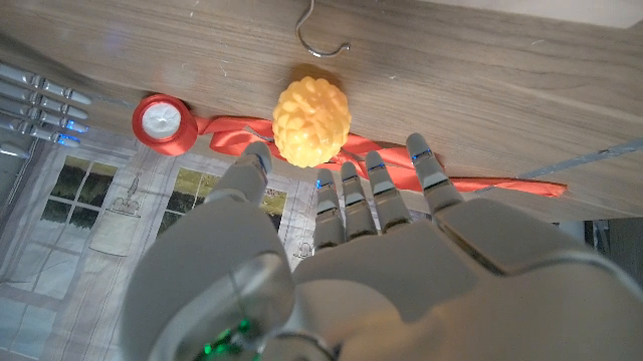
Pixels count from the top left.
From where the picture was taken, the pineapple at (x=312, y=121) is about 8.6 inches away.
Of the two, point (x=307, y=81) and point (x=170, y=118), the one nearest the camera is point (x=307, y=81).
The Euclidean distance from point (x=262, y=75) to point (x=289, y=226) measures 18.2 inches.
From the viewpoint of this photo, point (x=308, y=219) is 26.4 inches away.
